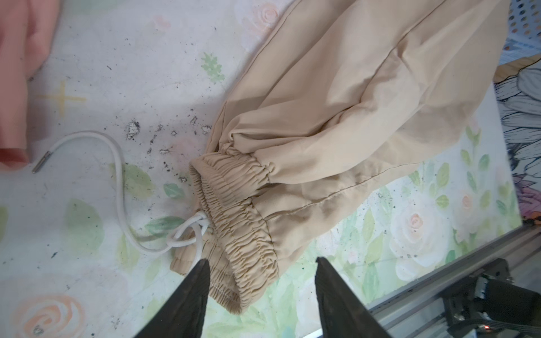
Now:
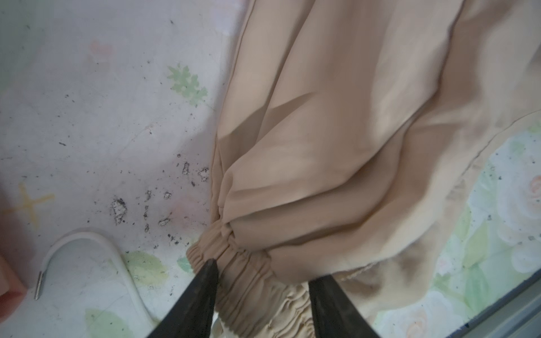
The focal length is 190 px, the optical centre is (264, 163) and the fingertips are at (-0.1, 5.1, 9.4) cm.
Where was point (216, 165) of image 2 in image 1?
[219, 122]
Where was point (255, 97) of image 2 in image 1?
[258, 90]
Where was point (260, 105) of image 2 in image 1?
[261, 95]
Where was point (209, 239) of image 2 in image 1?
[211, 154]
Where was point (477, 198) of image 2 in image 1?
[379, 215]
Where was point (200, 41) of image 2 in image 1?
[230, 47]
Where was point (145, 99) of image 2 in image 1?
[181, 64]
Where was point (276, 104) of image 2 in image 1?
[272, 97]
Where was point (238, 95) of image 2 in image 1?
[246, 86]
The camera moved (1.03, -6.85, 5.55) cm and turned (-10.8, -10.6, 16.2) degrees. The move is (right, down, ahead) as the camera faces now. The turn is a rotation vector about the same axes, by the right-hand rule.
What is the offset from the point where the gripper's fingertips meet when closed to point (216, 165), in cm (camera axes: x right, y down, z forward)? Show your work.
Match in image 1: (219, 122)
Lens distortion: small
Corrected for the turn = (219, 122) rotated by (10.8, 10.6, -16.2) degrees = (238, 95)
Parallax in y = 95 - 165 = -70 px
Pixels from centre = 95 - 163 = -68 px
Depth = (focal length · move down - pixels from centre · move ahead) / parallax = (190 · (-6.85) - (-68) · 5.55) / (-70) = (-1301.5 - (-377.4)) / (-70) = -924.1 / (-70) = 13.2 cm
Right of the camera = (x - centre x) · depth / focal length = (216 - 264) · 13.2 / 190 = -3.3 cm
Down from the camera = (y - centre y) · depth / focal length = (165 - 163) · 13.2 / 190 = 0.1 cm
Offset = (right, down, depth) - fingertips = (-3.3, 0.1, 13.2) - (-0.1, 5.1, 9.4) = (-3.2, -5.0, 3.8) cm
Between the fingers? no
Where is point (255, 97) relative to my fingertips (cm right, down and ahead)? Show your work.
Match in image 1: (258, 90)
Lens distortion: small, but non-square pixels can throw off triangulation
Depth ≈ 14.4 cm
Right of the camera ≈ -0.6 cm
Down from the camera ≈ -4.7 cm
Offset = (right, down, depth) - fingertips = (-0.6, -4.7, 14.4) - (-0.1, 5.1, 9.4) = (-0.5, -9.8, 5.0) cm
Between the fingers? no
